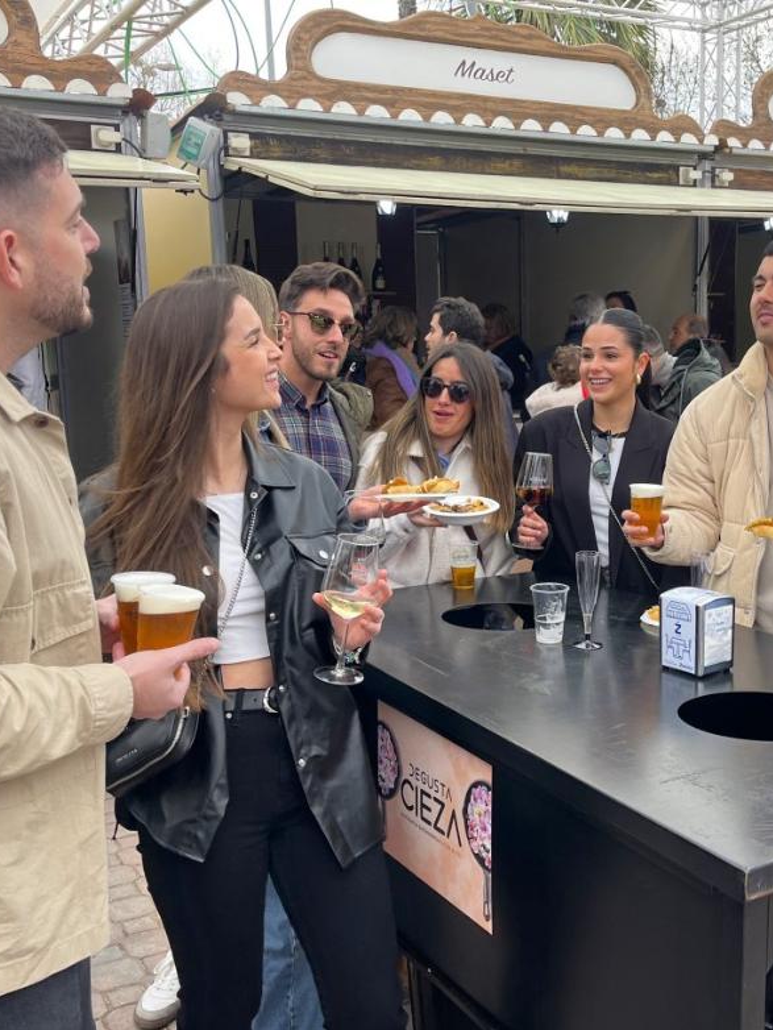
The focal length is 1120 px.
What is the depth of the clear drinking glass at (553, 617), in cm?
259.2
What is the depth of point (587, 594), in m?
2.67
